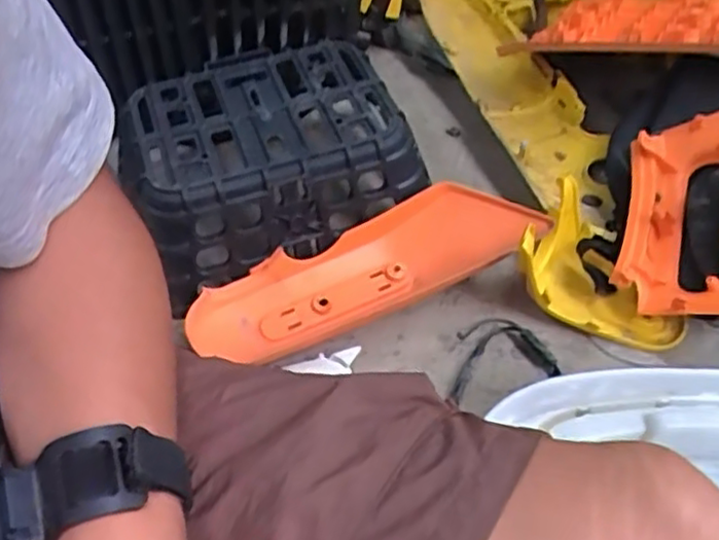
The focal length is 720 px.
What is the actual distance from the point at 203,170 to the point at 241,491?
40.6 centimetres

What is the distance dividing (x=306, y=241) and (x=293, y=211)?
1.38 inches

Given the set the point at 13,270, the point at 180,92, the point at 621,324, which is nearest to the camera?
the point at 13,270

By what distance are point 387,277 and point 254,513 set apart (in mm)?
416

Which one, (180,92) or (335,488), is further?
(180,92)

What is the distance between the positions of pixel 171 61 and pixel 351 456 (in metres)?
0.611

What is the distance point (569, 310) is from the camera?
0.664 meters

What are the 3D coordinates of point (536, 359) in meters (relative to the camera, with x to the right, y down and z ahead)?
(0.156, 0.079, 0.634)

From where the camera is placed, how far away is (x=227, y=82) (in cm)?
72.0

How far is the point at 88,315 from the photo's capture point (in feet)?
1.071

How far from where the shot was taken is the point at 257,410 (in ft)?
1.057

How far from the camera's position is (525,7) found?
883mm

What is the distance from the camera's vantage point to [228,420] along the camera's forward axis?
323 millimetres

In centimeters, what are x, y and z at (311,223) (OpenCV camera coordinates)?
(-4.6, -4.4, 67.8)

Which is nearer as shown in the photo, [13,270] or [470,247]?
[13,270]

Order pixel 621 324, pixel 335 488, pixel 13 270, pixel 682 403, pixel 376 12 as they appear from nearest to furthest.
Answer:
pixel 335 488, pixel 13 270, pixel 682 403, pixel 621 324, pixel 376 12

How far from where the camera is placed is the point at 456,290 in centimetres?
67.7

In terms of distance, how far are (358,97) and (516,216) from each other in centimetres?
19.2

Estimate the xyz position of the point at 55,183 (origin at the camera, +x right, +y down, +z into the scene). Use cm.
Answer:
(-13.9, -3.9, 32.8)

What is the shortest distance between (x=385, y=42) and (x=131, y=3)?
0.327 metres

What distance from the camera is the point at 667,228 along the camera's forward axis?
666 mm

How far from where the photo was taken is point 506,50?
0.820 m

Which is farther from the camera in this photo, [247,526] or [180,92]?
[180,92]
